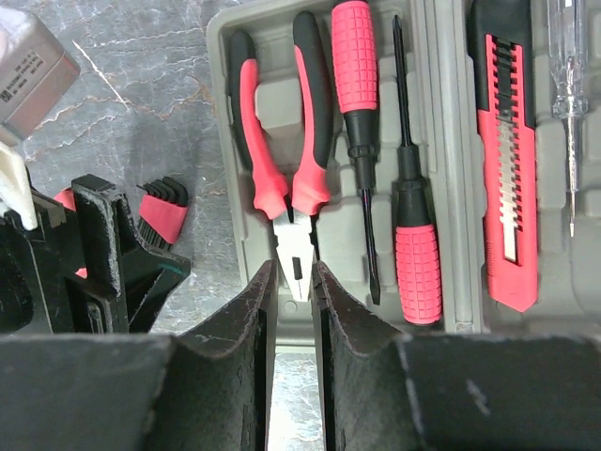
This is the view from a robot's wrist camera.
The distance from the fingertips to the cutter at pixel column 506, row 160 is 12.0 cm.
